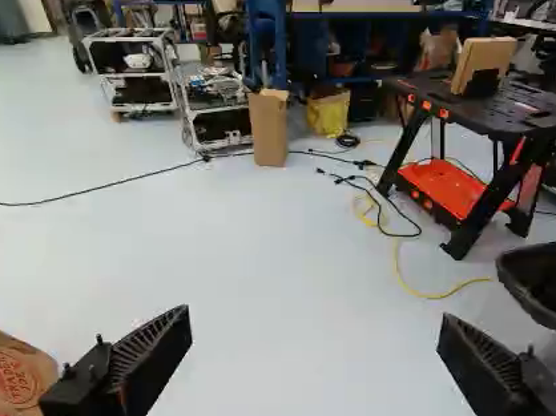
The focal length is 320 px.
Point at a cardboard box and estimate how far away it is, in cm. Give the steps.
Pixel: (268, 106)
Endpoints: (268, 89), (268, 165)
Size in the image = 165 - 89 = 76 px
True size ≈ 48.9 cm
Distance = focal length * true size / size in the image = 320 * 48.9 / 76 = 205.9 cm
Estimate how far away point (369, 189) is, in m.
2.05
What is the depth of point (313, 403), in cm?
101.2
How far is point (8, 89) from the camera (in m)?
3.54
